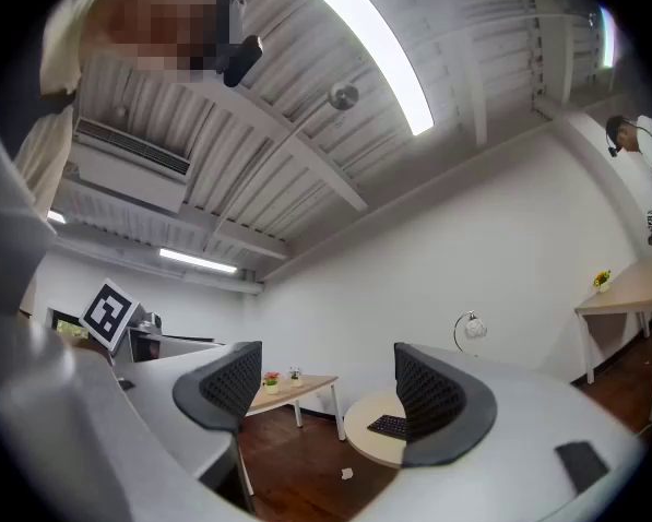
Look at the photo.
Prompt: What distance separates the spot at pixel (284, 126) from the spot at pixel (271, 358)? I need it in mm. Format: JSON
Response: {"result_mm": 3583}

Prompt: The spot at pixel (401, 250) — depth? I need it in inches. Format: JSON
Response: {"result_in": 71.8}

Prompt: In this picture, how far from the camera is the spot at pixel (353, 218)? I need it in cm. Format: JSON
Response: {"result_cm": 223.0}

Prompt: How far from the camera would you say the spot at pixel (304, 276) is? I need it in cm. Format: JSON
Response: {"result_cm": 277.8}

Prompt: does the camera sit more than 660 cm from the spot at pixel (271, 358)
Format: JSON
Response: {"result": false}

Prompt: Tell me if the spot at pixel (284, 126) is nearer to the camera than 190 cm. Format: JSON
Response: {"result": true}

